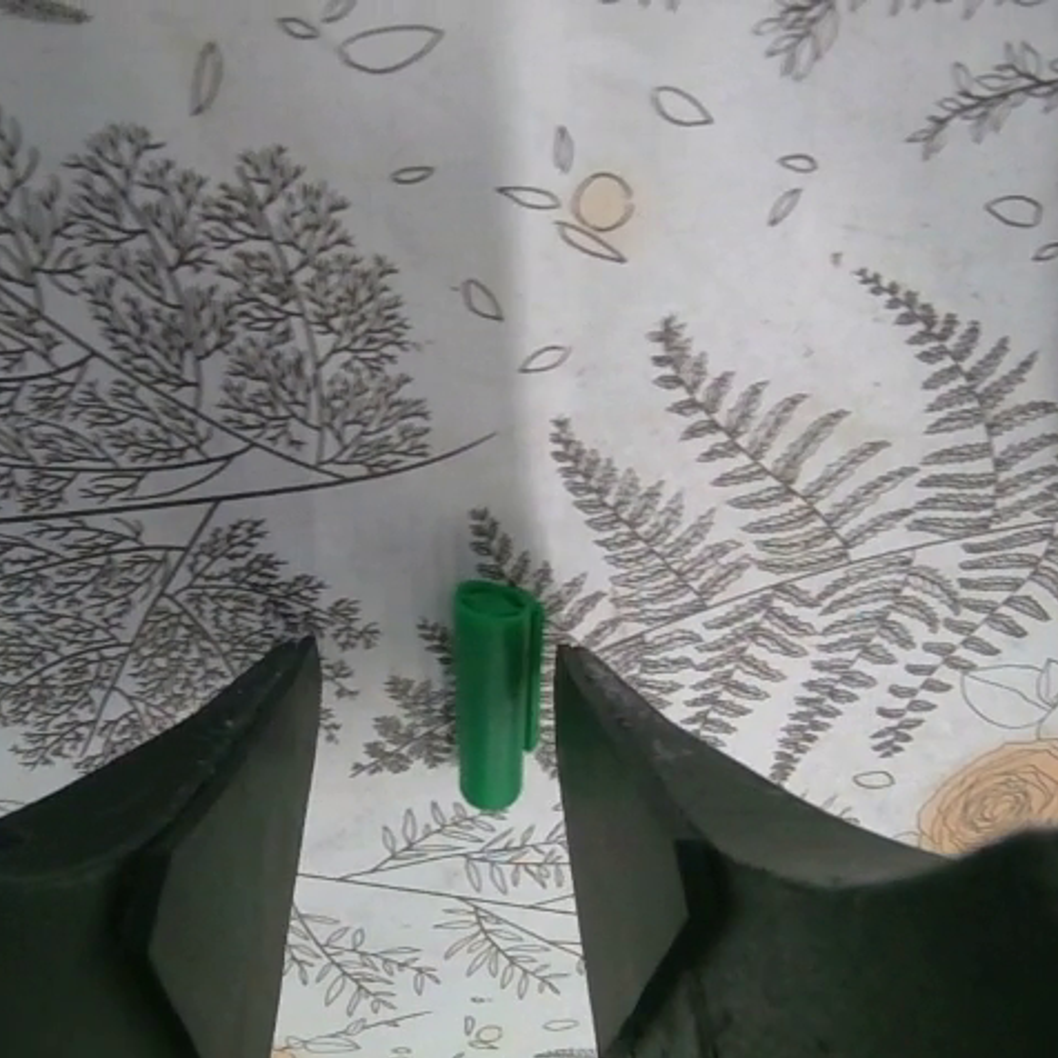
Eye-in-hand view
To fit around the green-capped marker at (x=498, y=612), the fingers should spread 0.014 m.
